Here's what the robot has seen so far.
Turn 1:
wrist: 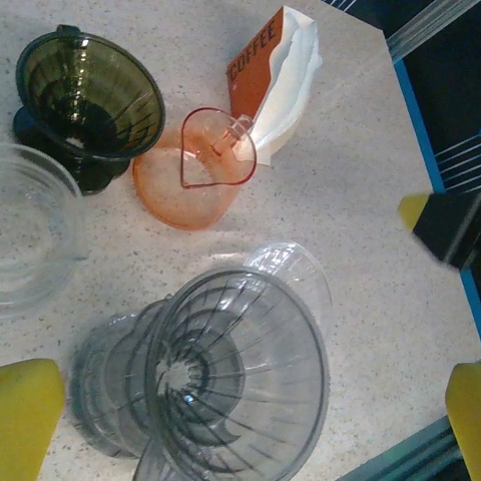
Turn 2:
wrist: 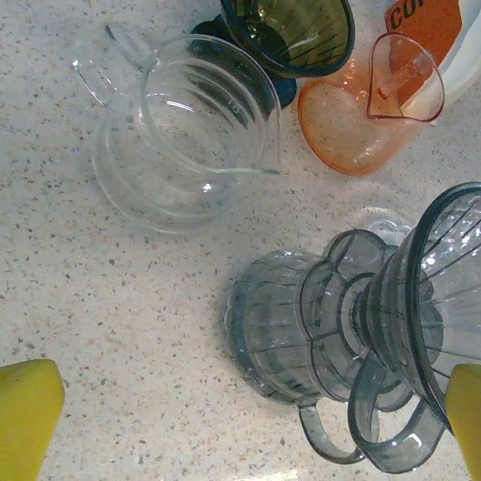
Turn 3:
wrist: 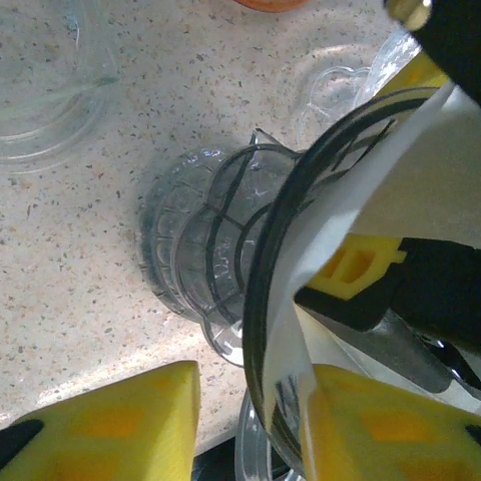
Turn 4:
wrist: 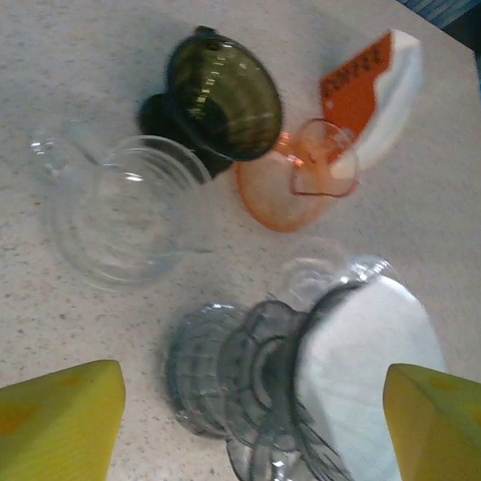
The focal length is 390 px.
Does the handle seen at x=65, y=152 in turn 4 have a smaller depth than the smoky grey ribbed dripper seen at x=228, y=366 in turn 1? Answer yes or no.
No

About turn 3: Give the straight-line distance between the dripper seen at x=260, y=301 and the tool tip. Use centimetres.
2.6 centimeters

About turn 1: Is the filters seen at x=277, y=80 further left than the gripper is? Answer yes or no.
No

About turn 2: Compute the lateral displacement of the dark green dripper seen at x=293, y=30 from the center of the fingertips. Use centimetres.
2.9 centimeters to the right

